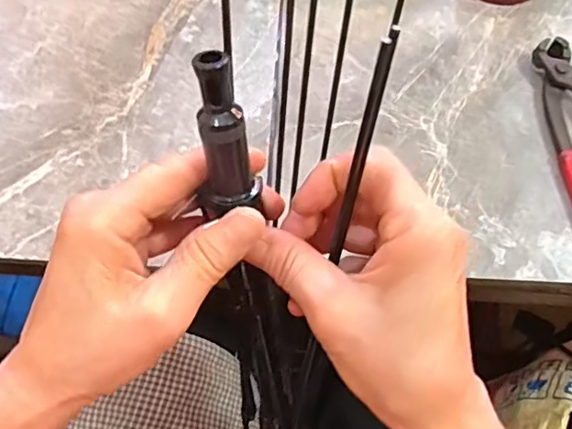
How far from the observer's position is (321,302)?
0.231 m

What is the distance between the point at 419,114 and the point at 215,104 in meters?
0.252

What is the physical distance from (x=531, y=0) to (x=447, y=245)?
0.339 meters

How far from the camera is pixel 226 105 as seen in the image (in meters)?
0.221

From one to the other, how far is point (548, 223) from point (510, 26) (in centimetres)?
16.6

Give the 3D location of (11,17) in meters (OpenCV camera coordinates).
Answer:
(-0.214, -0.149, 0.470)

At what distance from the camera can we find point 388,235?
22.5cm

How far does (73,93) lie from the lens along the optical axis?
44.3cm

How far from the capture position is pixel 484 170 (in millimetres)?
415

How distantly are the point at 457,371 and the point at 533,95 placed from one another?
29.1 centimetres

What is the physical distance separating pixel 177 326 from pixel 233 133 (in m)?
0.081

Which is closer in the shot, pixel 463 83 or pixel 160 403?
pixel 463 83

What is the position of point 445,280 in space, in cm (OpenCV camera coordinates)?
(6.3, 2.7, 22.0)

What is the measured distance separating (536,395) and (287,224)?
447 mm

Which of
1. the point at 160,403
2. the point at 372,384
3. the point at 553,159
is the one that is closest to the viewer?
the point at 372,384

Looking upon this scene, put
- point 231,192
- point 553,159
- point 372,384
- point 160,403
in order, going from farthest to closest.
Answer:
1. point 160,403
2. point 553,159
3. point 231,192
4. point 372,384

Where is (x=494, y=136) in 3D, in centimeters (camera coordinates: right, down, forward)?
(15.4, -5.5, 42.6)

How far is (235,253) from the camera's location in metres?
0.240

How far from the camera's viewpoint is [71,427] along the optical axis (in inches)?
19.22

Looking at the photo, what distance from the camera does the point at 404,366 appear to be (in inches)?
8.55

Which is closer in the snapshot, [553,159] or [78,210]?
[78,210]

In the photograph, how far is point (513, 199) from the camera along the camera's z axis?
1.331 feet
